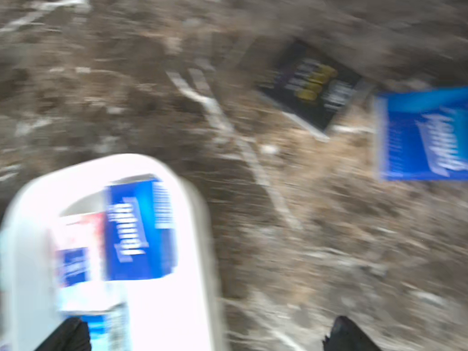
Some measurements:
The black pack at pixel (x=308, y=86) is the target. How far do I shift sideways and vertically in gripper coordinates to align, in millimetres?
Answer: 73 mm to the right / 31 mm up.
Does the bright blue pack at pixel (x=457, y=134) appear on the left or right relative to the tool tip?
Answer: Right.
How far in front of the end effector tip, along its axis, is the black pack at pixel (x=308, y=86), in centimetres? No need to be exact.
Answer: Approx. 15 cm.
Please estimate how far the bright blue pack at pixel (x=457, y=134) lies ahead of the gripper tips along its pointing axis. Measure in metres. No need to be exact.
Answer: Approx. 0.10 m.
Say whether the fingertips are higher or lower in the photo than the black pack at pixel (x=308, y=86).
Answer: Lower.
